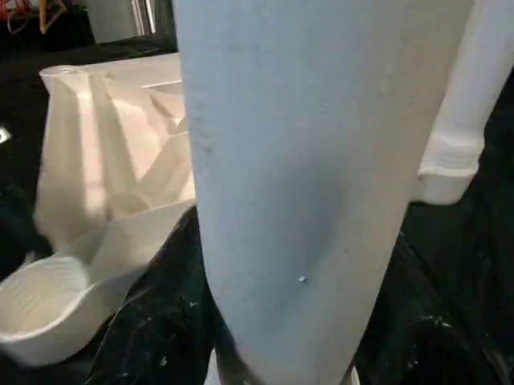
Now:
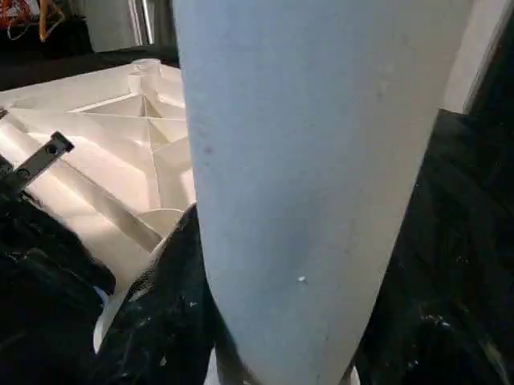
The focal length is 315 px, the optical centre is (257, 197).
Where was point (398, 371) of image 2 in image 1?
on the gripper
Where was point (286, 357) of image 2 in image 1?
out of view
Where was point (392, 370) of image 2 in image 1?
on the gripper
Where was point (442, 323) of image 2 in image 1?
on the gripper
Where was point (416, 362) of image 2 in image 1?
on the gripper
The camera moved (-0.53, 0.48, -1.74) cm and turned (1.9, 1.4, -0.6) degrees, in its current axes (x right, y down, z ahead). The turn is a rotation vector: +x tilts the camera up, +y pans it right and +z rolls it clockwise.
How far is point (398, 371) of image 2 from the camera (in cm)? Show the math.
In image 1: it moves with the camera, so can't triangulate
Estimated depth ≈ 6.4 cm
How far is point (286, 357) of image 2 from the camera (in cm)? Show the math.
In image 1: out of view, so can't triangulate
Estimated depth ≈ 6.9 cm
